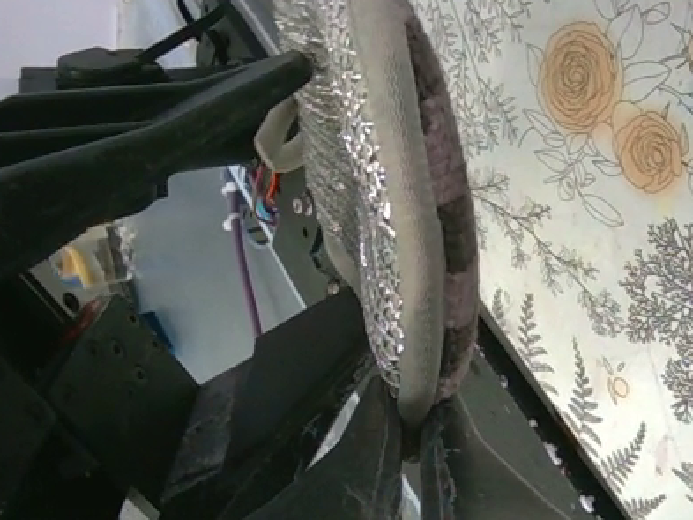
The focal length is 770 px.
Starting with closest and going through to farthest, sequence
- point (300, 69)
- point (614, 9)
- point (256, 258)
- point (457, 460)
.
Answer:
point (457, 460) < point (300, 69) < point (614, 9) < point (256, 258)

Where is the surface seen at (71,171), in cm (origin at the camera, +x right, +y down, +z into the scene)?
(-5.2, -1.7, 15.2)

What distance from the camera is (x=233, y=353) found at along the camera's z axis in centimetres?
66.3

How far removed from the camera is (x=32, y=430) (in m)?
0.167

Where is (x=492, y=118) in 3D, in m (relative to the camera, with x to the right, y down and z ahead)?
(0.062, -0.059, 0.318)

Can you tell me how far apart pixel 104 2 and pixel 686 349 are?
26.14 inches

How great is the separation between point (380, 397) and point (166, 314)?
73.6 cm

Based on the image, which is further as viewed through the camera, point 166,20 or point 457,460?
point 166,20

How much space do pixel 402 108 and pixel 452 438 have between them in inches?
1.80

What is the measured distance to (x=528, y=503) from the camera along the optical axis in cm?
8.0

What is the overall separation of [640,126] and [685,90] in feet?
0.067

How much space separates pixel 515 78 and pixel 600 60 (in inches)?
1.78

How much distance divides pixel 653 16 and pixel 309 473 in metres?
0.208

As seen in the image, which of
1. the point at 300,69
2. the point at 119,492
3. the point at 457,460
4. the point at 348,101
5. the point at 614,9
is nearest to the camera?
the point at 457,460

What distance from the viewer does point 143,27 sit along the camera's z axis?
2.291ft

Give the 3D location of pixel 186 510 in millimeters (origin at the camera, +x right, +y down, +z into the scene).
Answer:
(-36, 57, 176)

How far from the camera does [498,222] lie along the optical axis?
1.073 feet

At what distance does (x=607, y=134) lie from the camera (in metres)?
0.266

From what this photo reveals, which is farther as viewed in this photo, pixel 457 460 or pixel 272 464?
pixel 272 464

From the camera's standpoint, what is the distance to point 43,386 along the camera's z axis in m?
0.181

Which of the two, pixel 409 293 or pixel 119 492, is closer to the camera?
pixel 409 293

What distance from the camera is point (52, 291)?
8.06 inches

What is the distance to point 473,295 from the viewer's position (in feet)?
0.367
